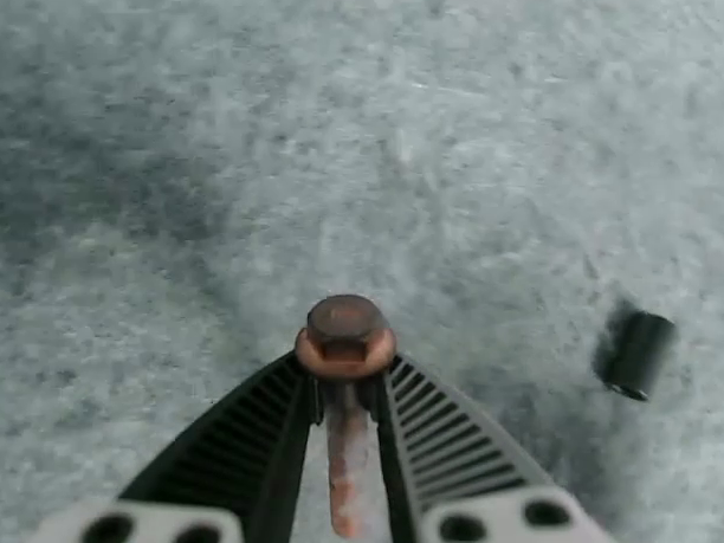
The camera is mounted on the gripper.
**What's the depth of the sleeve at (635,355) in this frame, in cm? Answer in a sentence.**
It's 21.8cm away.

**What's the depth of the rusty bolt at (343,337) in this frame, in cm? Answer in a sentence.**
It's 11.2cm away.

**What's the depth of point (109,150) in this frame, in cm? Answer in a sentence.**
It's 17.2cm away.

